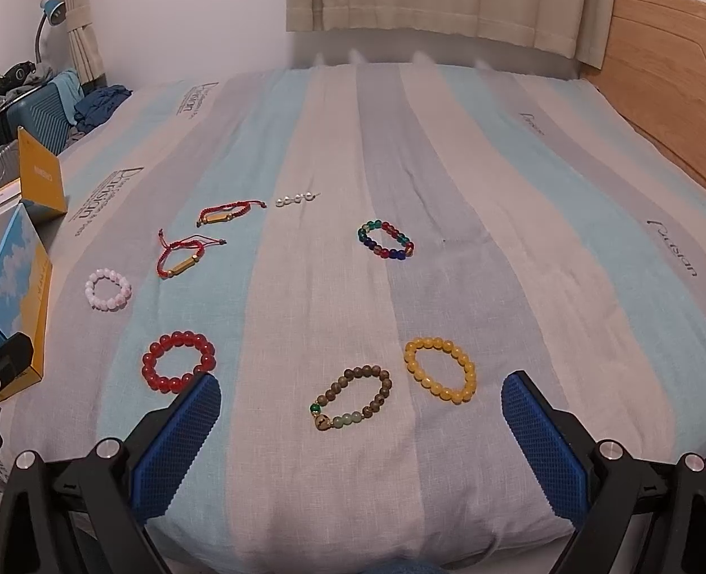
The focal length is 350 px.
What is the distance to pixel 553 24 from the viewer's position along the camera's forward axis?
868mm

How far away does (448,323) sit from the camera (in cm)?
32.7

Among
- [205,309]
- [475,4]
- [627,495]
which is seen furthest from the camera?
[475,4]

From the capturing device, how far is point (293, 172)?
555mm

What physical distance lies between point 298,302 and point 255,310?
0.148 feet

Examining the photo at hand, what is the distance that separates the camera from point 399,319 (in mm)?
331

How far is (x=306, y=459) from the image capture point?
0.238m

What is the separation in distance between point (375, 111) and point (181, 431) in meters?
0.860

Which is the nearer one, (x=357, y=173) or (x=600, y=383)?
(x=600, y=383)

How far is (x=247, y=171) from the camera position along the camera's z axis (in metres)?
0.566

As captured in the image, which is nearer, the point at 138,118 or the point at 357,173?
the point at 357,173

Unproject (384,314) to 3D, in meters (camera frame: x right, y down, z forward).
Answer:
(0.031, 0.027, 0.336)

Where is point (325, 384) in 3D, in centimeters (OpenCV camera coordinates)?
(-2.4, 8.2, 28.4)

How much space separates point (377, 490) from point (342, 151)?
56.2 cm

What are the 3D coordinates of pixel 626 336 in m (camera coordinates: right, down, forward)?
(0.306, 0.059, 0.298)

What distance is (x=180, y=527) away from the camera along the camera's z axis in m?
0.193

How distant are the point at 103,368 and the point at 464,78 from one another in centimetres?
125.5

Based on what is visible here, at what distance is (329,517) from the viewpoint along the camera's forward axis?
0.686 ft

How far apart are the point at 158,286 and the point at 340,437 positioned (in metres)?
0.273

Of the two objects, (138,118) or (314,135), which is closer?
(314,135)

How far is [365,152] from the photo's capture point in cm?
61.0

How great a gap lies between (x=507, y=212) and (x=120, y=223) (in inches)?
23.60

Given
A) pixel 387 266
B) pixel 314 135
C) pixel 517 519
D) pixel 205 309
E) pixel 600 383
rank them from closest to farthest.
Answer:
pixel 517 519 < pixel 600 383 < pixel 205 309 < pixel 387 266 < pixel 314 135
